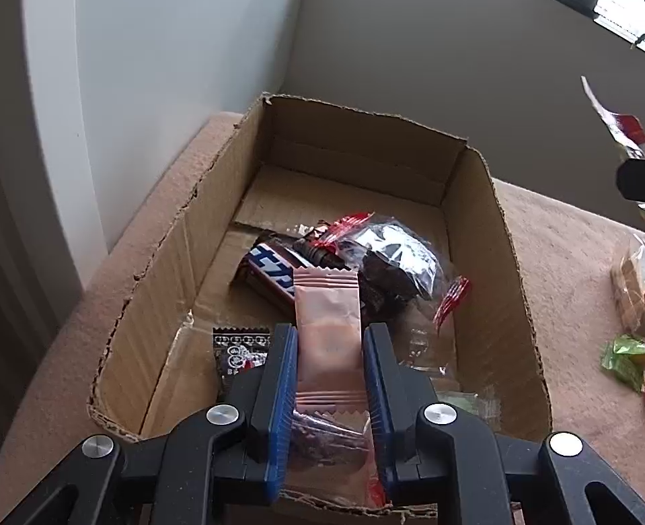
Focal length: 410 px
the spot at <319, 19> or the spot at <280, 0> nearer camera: the spot at <280, 0>
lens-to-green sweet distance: 24.9 cm
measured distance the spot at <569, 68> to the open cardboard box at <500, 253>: 68.6 cm
